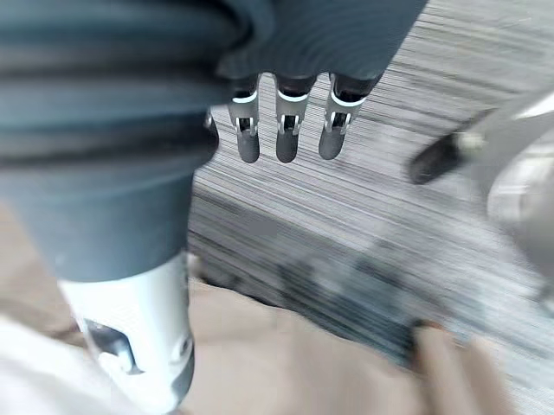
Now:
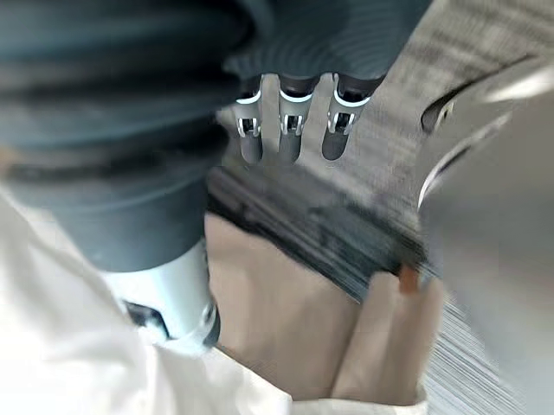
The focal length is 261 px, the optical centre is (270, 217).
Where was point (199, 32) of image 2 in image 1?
on the gripper
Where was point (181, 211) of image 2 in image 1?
on the gripper
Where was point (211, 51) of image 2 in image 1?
on the gripper
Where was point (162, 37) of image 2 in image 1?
on the gripper
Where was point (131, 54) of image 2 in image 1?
on the gripper
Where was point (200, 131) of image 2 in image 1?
on the gripper
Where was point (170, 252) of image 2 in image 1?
on the gripper
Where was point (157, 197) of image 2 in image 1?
on the gripper
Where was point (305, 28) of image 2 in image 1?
on the gripper
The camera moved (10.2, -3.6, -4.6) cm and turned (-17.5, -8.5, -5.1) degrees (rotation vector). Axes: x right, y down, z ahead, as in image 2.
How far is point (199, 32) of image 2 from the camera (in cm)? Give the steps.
Same point in image 1: it moves with the camera, so can't triangulate
Depth ≈ 4.7 cm
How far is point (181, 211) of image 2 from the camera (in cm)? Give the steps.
Same point in image 1: it moves with the camera, so can't triangulate
Depth ≈ 6.9 cm
